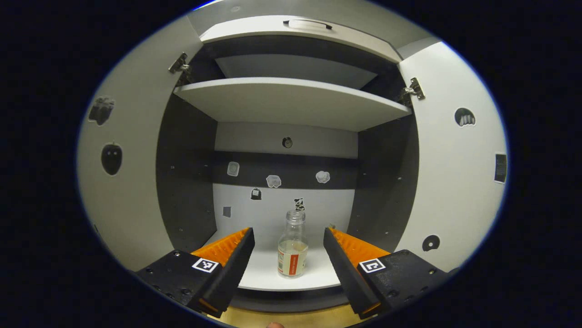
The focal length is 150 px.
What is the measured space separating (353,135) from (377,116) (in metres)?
0.178

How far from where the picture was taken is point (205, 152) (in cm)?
35.5

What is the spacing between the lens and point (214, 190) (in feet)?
1.357

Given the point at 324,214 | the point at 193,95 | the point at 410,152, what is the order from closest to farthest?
the point at 193,95, the point at 410,152, the point at 324,214

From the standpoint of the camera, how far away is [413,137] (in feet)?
0.725

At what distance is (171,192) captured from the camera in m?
0.204

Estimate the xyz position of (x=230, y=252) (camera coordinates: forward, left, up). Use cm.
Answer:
(9.2, 4.9, -8.0)

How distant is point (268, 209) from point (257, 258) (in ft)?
0.596

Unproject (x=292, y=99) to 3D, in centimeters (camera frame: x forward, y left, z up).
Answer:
(25.7, -0.3, 14.8)

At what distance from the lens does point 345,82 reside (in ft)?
1.252

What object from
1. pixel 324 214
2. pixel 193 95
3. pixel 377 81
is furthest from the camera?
pixel 324 214

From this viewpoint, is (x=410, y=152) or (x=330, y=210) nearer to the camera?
(x=410, y=152)

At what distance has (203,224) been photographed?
332mm

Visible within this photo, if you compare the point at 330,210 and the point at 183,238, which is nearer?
the point at 183,238

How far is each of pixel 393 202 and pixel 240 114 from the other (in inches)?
18.14

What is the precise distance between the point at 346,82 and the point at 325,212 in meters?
0.502

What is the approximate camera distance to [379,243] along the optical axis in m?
0.282

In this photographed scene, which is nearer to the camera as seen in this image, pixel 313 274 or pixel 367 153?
pixel 313 274

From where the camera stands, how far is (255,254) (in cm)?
34.4

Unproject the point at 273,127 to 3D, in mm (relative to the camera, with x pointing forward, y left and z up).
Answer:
(433, 53, 139)

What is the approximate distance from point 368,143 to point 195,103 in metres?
0.491

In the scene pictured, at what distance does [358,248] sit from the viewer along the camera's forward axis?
9.5 centimetres

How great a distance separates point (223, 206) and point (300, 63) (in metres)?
0.540
